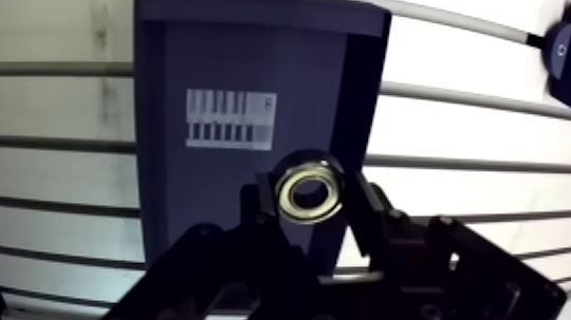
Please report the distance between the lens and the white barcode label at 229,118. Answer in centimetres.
23.2 cm
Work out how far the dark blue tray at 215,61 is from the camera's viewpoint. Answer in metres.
0.216 m
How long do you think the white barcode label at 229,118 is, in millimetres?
51 mm
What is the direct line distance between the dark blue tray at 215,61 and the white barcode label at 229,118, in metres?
0.035 m
